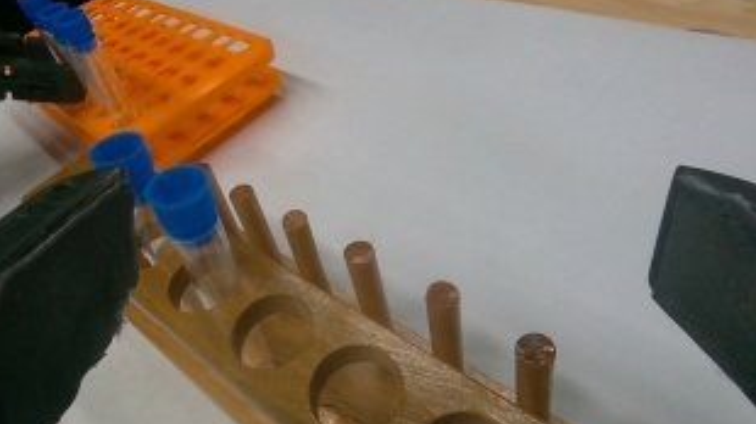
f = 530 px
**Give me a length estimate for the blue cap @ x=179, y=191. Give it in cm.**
It measures roughly 2.1 cm.

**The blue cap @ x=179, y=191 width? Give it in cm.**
My estimate is 1.5 cm.

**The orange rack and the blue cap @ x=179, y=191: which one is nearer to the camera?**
It's the blue cap.

